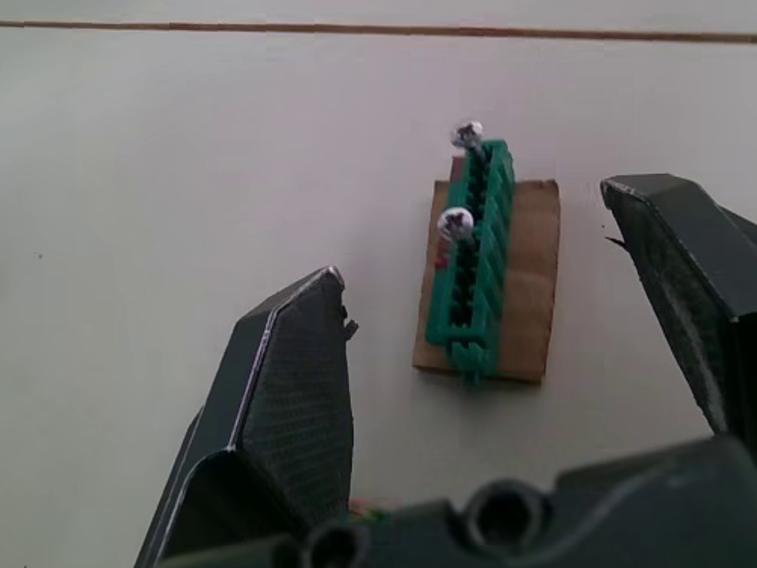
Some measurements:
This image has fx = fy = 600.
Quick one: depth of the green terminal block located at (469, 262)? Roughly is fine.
12 cm
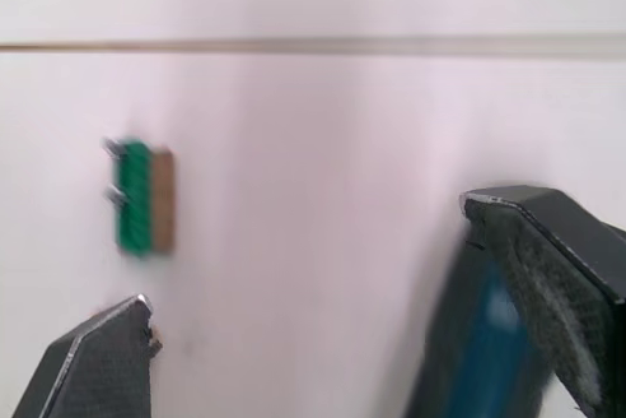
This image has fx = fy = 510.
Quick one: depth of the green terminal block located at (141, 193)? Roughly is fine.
18 cm
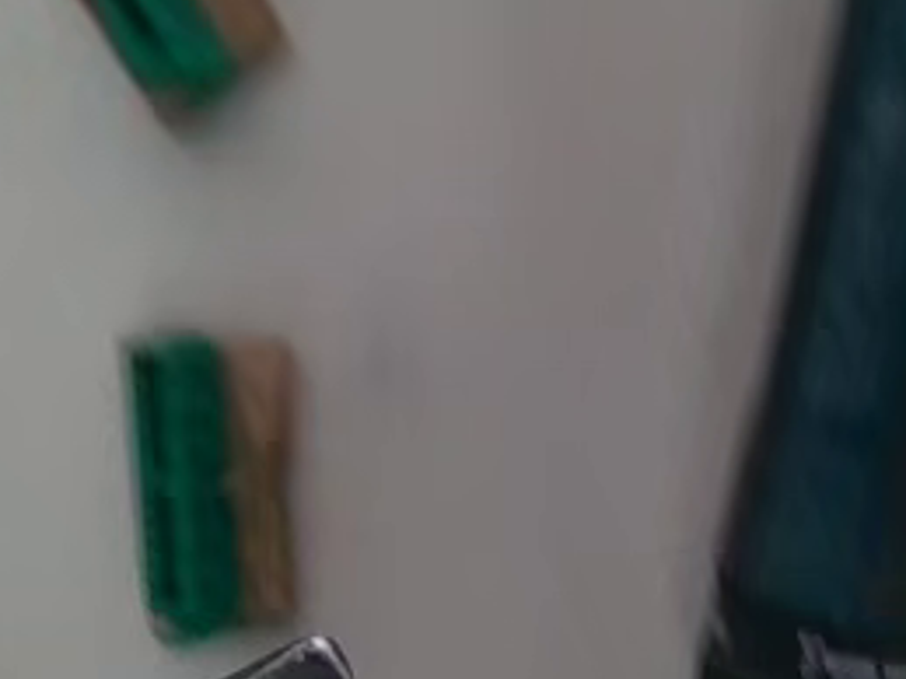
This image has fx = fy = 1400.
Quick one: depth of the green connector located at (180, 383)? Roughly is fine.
19 cm
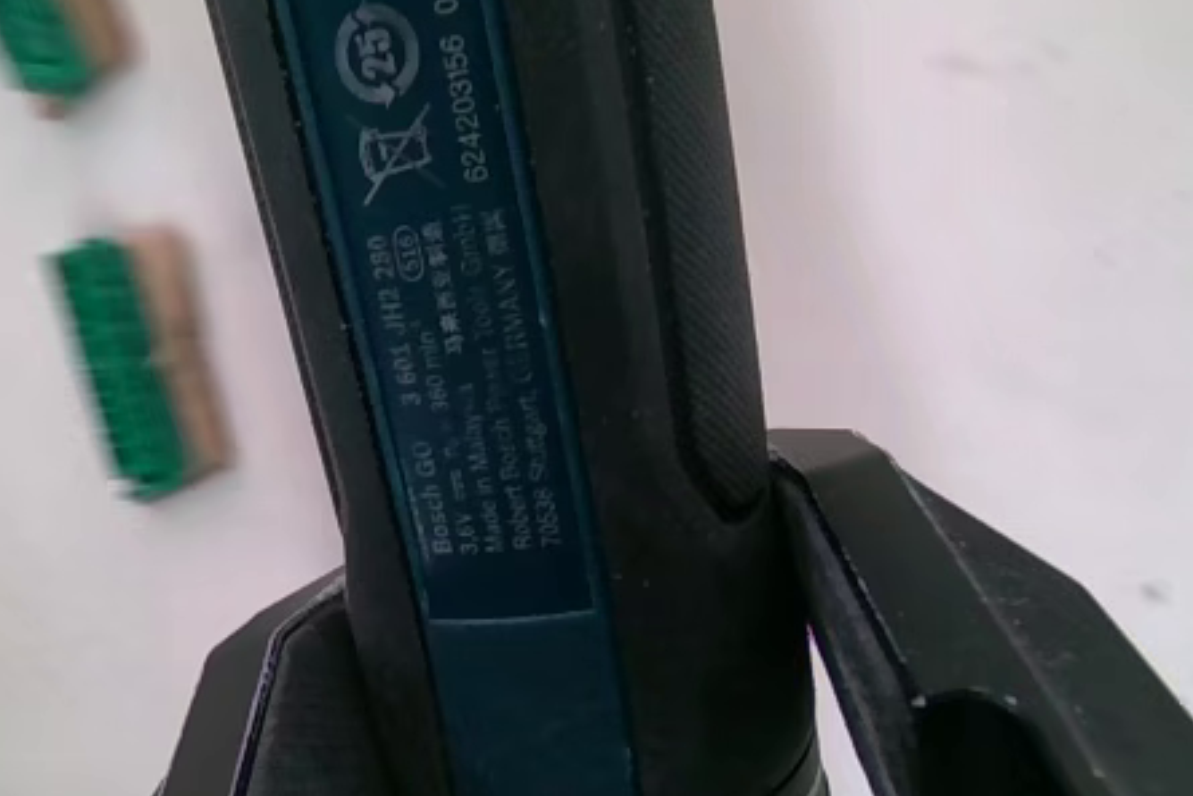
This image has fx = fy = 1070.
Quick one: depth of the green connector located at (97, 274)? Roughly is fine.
17 cm
